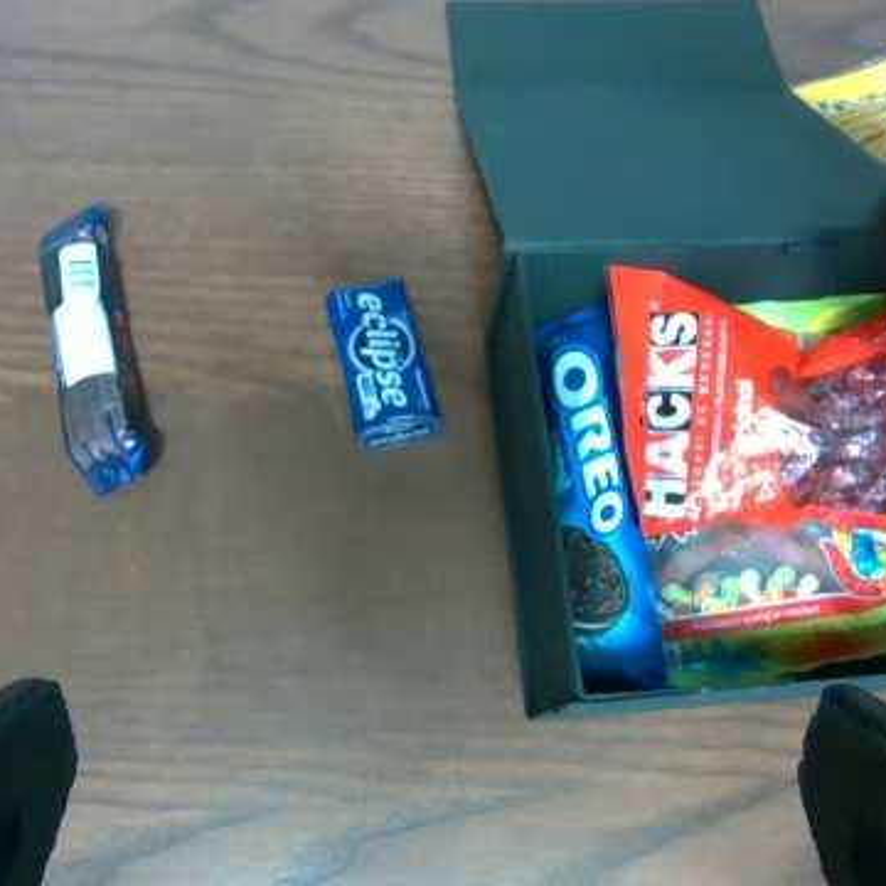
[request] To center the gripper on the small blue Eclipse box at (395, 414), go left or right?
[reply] I'd say left.
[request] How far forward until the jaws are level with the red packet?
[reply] 232 mm.
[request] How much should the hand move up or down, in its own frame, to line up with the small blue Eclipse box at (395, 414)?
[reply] Shift 74 mm down.
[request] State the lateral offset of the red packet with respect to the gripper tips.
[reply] My estimate is 148 mm to the right.
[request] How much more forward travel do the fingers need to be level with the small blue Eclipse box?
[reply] 258 mm from the fingertips.
